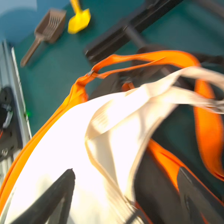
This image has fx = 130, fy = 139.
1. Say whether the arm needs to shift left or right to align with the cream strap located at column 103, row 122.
For the cream strap located at column 103, row 122, it's left.
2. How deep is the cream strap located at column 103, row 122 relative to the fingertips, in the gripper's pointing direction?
Still 3.3in.
